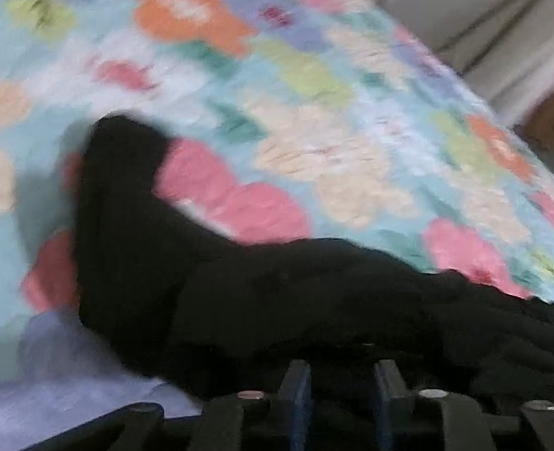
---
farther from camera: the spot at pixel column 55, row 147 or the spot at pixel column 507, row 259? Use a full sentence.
Measured from the camera, the farther of the spot at pixel column 55, row 147 and the spot at pixel column 507, row 259 is the spot at pixel column 507, row 259.
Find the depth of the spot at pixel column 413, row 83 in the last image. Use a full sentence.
The spot at pixel column 413, row 83 in the last image is at a depth of 0.696 meters.
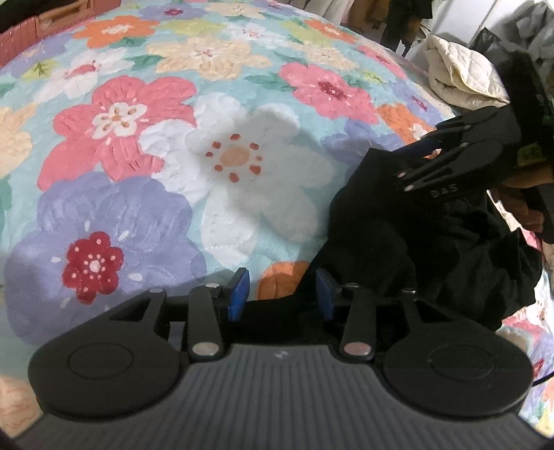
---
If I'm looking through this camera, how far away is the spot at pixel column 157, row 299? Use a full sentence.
In camera coordinates, the spot at pixel column 157, row 299 has a depth of 0.083 meters.
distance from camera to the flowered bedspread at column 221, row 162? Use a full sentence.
Looking through the camera, the flowered bedspread at column 221, row 162 is about 0.204 meters away.
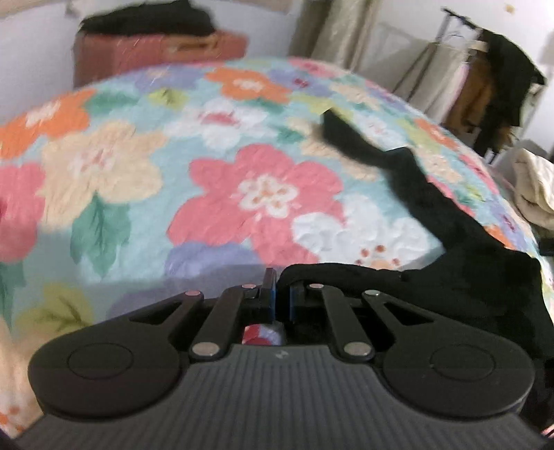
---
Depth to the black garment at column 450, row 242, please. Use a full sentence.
The black garment at column 450, row 242 is at a depth of 0.257 meters.
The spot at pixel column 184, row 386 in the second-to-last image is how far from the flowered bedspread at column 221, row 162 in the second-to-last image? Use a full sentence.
distance from the flowered bedspread at column 221, row 162 in the second-to-last image to the spot at pixel column 184, row 386 in the second-to-last image is roughly 0.179 meters
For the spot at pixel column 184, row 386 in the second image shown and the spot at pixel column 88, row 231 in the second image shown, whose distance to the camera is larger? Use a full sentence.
Ranking the spot at pixel column 184, row 386 in the second image shown and the spot at pixel column 88, row 231 in the second image shown by depth, the farther comes out as the spot at pixel column 88, row 231 in the second image shown.
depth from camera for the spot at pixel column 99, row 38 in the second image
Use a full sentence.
The distance between the lens and the spot at pixel column 99, row 38 in the second image is 0.273 meters.
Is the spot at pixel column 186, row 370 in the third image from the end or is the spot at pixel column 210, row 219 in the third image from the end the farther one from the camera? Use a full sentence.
Between the spot at pixel column 186, row 370 in the third image from the end and the spot at pixel column 210, row 219 in the third image from the end, the greater distance from the camera belongs to the spot at pixel column 210, row 219 in the third image from the end.
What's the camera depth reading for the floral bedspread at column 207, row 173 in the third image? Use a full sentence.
Relative to the camera, the floral bedspread at column 207, row 173 in the third image sits at a depth of 0.235 meters.
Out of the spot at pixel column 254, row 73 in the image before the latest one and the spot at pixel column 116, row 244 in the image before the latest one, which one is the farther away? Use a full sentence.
Of the pair the spot at pixel column 254, row 73 in the image before the latest one and the spot at pixel column 116, row 244 in the image before the latest one, the one farther out is the spot at pixel column 254, row 73 in the image before the latest one.
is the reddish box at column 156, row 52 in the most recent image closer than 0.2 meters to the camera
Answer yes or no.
No.
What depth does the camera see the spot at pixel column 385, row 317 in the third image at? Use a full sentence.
The distance between the lens and the spot at pixel column 385, row 317 in the third image is 0.072 meters.
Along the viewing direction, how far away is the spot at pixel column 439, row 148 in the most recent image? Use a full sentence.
The camera sees the spot at pixel column 439, row 148 in the most recent image at a depth of 0.551 meters.
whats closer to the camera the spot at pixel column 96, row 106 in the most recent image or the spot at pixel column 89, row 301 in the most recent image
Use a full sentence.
For the spot at pixel column 96, row 106 in the most recent image versus the spot at pixel column 89, row 301 in the most recent image, closer to the camera is the spot at pixel column 89, row 301 in the most recent image.
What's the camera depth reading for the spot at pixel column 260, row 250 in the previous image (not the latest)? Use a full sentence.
The spot at pixel column 260, row 250 in the previous image (not the latest) appears at a camera distance of 0.177 meters.
